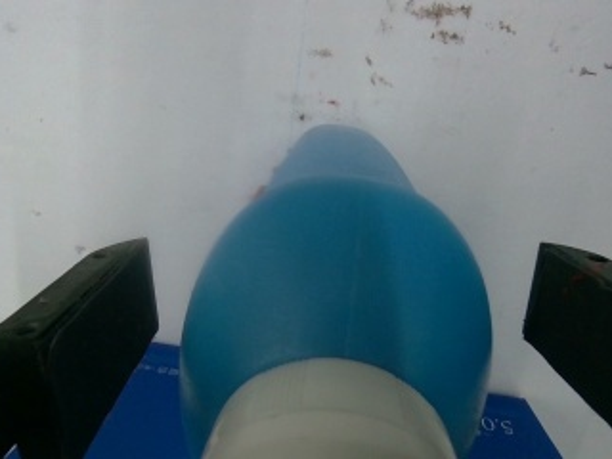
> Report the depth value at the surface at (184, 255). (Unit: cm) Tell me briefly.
23.4 cm or so.
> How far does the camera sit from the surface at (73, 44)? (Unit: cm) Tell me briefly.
Estimated at 20.5 cm.
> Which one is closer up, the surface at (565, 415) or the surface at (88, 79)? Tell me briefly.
The surface at (88, 79) is nearer the lens.
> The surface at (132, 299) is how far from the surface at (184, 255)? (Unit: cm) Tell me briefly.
Roughly 15.3 cm in a straight line.
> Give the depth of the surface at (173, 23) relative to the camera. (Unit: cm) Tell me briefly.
Roughly 20.3 cm from the viewpoint.
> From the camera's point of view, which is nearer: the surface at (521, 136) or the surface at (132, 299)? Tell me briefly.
The surface at (132, 299), it seems.
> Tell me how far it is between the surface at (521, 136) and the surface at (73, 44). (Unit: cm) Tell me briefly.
My estimate is 23.5 cm.
